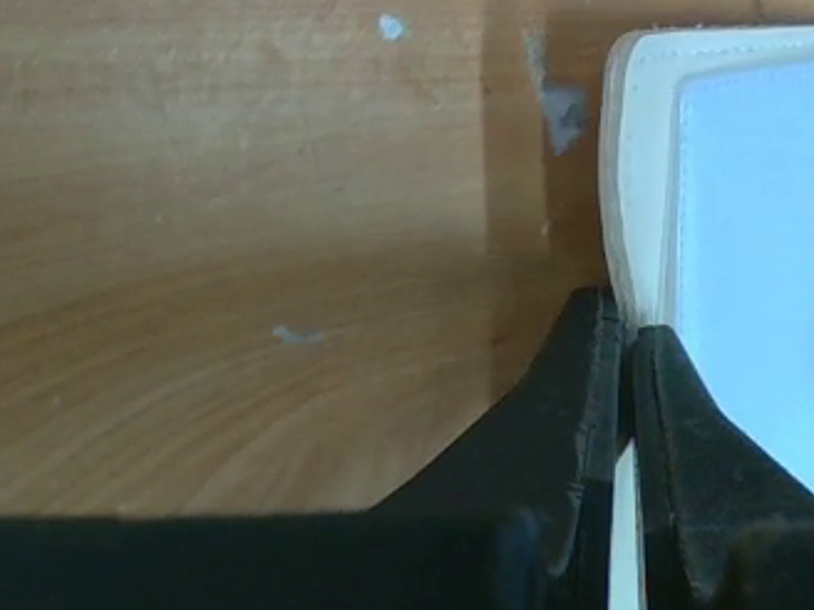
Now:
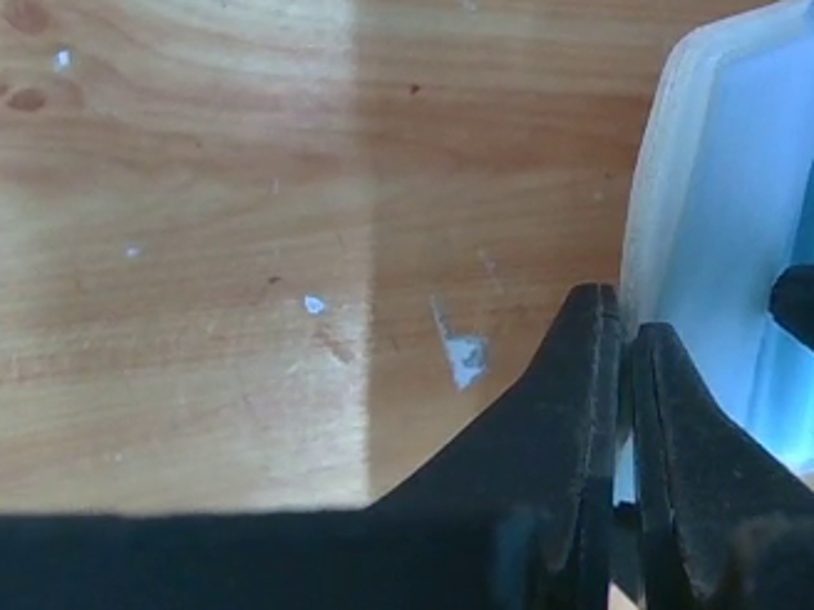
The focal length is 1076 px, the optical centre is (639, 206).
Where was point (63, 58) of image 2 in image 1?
out of view
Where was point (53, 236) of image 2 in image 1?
out of view
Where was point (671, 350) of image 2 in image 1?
on the gripper
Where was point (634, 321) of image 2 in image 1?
on the gripper
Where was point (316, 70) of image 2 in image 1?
out of view
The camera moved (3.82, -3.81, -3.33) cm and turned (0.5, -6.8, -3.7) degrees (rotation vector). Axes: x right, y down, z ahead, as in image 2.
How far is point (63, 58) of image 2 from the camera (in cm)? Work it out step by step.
Match in image 1: out of view, so can't triangulate
Estimated depth ≈ 14.4 cm
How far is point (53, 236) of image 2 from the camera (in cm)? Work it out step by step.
Match in image 1: out of view, so can't triangulate
Estimated depth ≈ 14.8 cm
